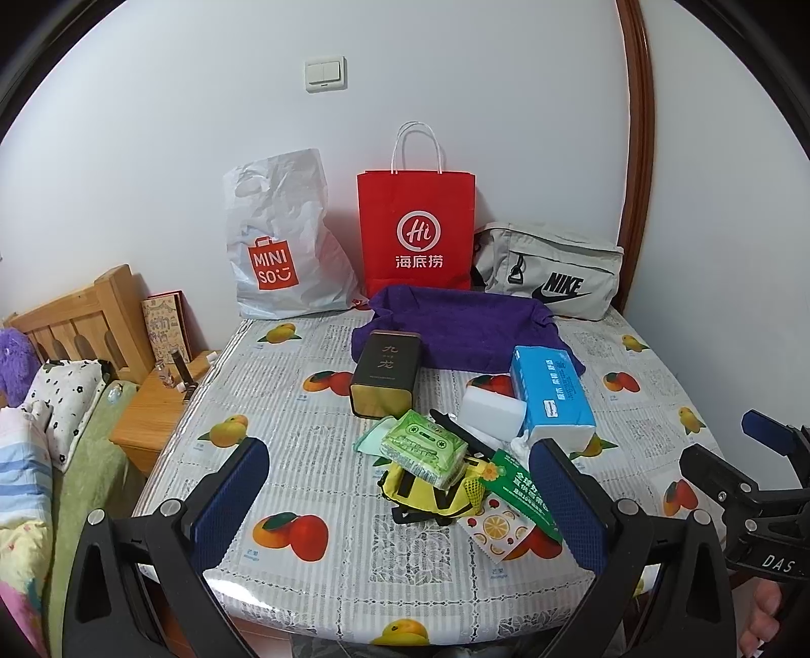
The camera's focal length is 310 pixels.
The direct distance between the fruit-print tablecloth @ (x=314, y=405) and the yellow pouch @ (x=419, y=498) works out to 0.211 m.
The direct distance between the grey waist bag @ (x=551, y=273) and the purple towel @ (x=455, y=329) works out to 0.246 m.
The direct distance between the dark tin @ (x=387, y=374) and the green tissue packet @ (x=422, y=447) works out to 0.123 m.
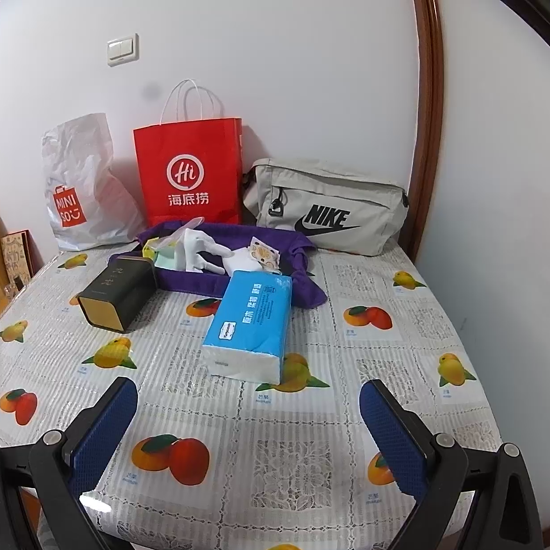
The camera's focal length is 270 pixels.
The direct distance between the dark tin @ (x=119, y=296) and the purple cloth bag @ (x=199, y=285) works out to 0.138 m.
The direct distance between the blue tissue pack @ (x=250, y=325) and the white glove @ (x=192, y=246) works out to 0.224 m.
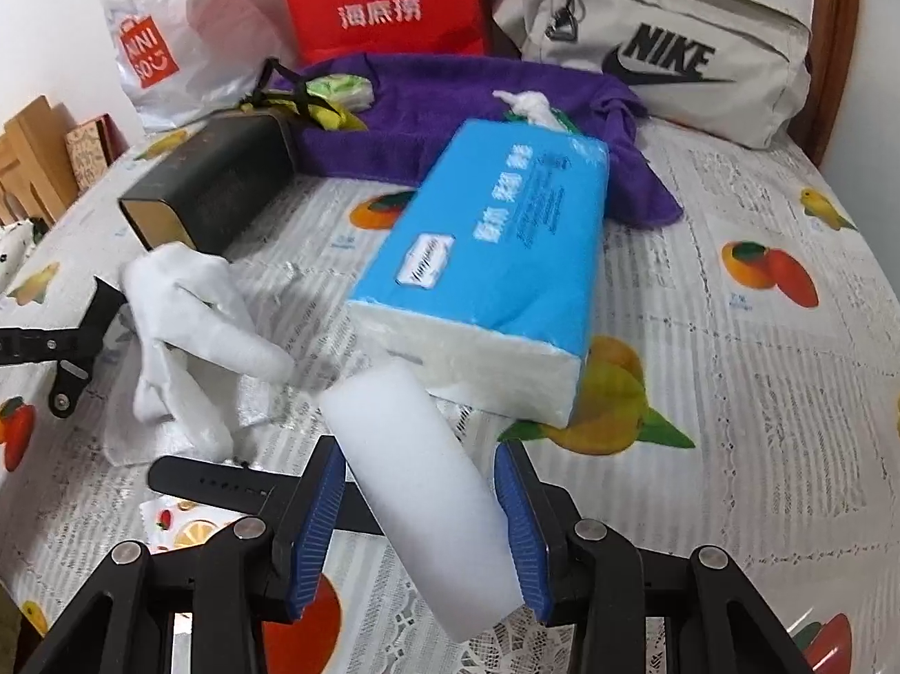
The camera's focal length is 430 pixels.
The direct distance between the beige Nike bag @ (x=653, y=31) and the purple towel @ (x=446, y=107) works out to 0.228 m.
The direct distance between the black strap @ (x=219, y=482) and the blue tissue pack @ (x=495, y=244) works out to 0.156 m.
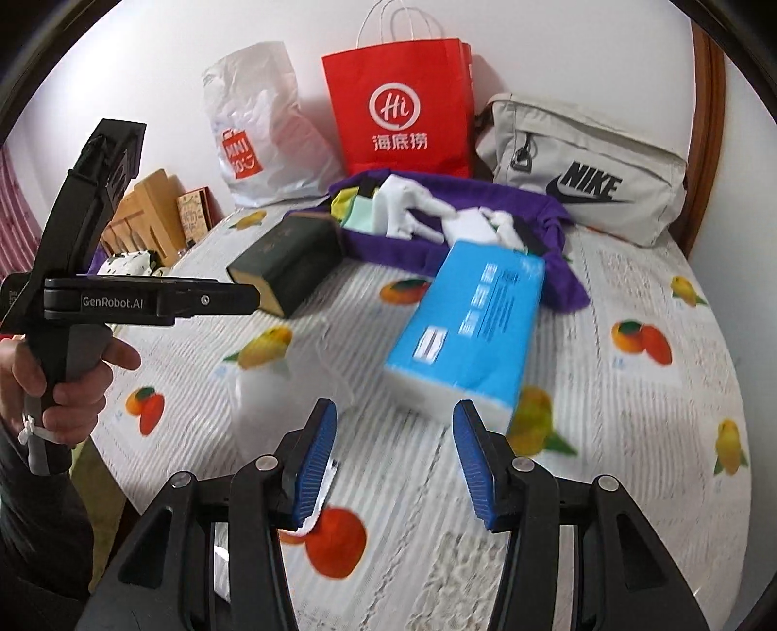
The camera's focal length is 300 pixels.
The direct distance between the blue tissue pack @ (x=465, y=325) and the purple cloth @ (x=389, y=247) works out to 0.167 m.
The direct distance between the tablecloth @ (x=607, y=437) and the dark green tin @ (x=292, y=262) works out to 0.332 m.
